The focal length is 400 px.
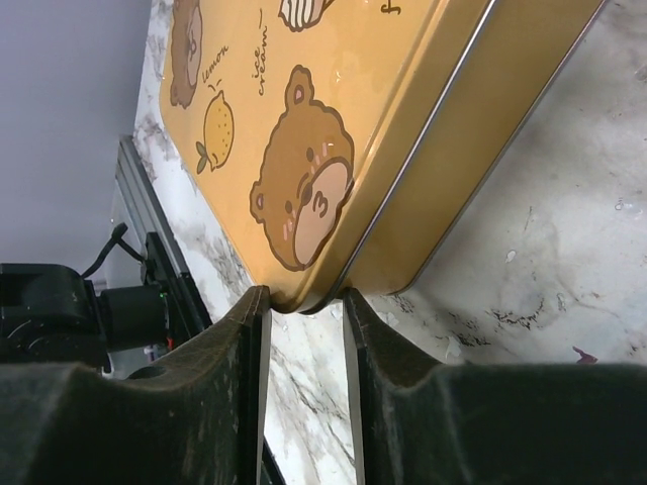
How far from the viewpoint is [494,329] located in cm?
14.2

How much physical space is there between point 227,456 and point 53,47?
55.6 cm

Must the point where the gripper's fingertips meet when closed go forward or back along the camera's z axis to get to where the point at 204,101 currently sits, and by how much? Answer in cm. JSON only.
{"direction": "forward", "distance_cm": 3.5}

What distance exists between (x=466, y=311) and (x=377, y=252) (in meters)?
0.046

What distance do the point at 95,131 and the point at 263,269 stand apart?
520 mm

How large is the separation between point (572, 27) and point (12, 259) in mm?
746

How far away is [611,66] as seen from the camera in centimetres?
11.2

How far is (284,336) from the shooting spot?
9.99 inches

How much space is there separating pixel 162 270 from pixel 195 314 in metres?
0.079

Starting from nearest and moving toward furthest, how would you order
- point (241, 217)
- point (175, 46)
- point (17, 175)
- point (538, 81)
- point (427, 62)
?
point (427, 62), point (538, 81), point (241, 217), point (175, 46), point (17, 175)

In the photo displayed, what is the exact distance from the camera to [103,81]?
1.656ft

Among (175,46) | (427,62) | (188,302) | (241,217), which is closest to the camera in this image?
(427,62)

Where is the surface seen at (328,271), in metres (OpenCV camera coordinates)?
(0.000, 0.008, 0.127)

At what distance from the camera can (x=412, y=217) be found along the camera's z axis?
13.3cm

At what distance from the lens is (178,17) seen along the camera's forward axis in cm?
20.2

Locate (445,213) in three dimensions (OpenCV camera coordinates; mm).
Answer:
(43, -11, 143)

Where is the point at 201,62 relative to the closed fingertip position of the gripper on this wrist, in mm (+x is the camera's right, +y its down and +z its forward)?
(-53, -105, 35)

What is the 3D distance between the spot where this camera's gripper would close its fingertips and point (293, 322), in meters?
0.101

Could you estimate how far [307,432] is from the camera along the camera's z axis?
24.0 cm

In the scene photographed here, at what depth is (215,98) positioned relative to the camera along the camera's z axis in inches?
6.91

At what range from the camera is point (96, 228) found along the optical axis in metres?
0.641

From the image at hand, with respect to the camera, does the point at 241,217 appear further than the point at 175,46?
No

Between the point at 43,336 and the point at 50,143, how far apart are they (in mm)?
323

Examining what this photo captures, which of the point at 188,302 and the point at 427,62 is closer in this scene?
the point at 427,62

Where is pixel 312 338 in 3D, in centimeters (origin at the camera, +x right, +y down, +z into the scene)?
(-0.8, 5.4, 23.0)

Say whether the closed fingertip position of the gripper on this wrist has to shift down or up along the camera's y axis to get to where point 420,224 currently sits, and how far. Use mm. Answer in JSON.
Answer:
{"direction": "up", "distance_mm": 27}

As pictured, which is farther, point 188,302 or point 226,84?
point 188,302
